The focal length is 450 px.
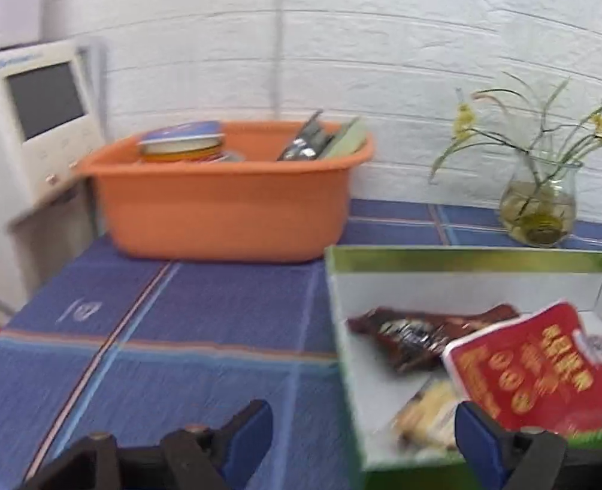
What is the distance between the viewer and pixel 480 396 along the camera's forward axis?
260 mm

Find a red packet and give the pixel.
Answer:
(537,369)

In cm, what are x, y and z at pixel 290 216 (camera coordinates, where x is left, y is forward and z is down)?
(1.1, 44.0, -2.8)

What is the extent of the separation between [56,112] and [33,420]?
17.96 inches

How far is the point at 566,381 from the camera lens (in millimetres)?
232

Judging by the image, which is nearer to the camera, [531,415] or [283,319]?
[531,415]

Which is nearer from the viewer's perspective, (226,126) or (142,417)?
(142,417)

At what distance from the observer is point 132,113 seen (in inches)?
26.66

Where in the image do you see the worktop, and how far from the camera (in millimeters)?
(148, 333), 368 millimeters

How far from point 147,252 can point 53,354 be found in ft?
0.573

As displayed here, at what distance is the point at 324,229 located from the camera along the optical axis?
1.530 feet

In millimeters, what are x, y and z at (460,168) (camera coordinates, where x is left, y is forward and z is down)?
(-240, 650, -121)

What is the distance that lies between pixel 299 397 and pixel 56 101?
549 mm

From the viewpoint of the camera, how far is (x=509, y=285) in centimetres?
36.4

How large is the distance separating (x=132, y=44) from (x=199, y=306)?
475 mm

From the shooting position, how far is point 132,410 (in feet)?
0.929

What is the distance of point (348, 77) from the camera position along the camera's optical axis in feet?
2.033

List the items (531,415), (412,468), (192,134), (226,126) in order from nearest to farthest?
(412,468)
(531,415)
(192,134)
(226,126)

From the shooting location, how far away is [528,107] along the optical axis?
59.4 centimetres
